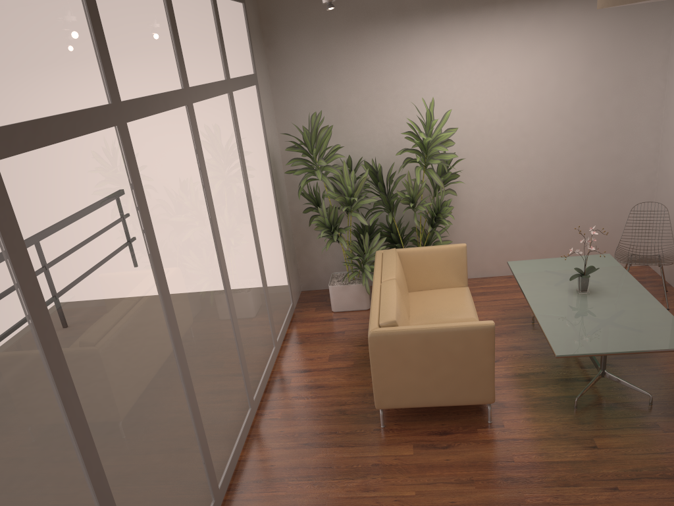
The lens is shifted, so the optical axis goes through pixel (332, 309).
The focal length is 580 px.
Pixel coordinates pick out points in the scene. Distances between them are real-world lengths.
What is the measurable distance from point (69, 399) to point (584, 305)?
12.4 ft

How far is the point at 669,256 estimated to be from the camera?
19.5ft

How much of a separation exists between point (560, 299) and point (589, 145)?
2294 millimetres

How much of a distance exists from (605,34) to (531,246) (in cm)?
219

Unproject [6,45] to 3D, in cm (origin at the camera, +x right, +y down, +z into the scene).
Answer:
(-112, -91, 199)

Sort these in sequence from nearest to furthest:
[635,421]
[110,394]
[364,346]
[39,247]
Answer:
[39,247], [110,394], [635,421], [364,346]

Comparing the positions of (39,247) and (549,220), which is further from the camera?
(549,220)

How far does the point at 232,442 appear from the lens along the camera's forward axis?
407cm

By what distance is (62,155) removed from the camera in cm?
228

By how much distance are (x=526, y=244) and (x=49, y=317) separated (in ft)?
18.2

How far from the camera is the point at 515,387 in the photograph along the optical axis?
4.61 m

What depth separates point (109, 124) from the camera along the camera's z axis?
265 centimetres

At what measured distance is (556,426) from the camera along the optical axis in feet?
13.4

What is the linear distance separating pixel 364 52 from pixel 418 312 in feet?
9.10

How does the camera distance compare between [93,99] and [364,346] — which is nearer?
[93,99]

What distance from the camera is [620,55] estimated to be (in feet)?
18.7

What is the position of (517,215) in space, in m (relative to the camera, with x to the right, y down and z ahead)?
(2.05, -1.04, 6.43)

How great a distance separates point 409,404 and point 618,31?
4.25m

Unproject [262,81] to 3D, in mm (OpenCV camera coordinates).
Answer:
(-696, -2277, 5804)

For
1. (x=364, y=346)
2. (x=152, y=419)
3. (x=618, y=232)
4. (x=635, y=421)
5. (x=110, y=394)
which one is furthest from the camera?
(x=618, y=232)

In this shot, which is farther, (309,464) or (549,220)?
(549,220)

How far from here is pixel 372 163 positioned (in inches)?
237

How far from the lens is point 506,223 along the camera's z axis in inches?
255
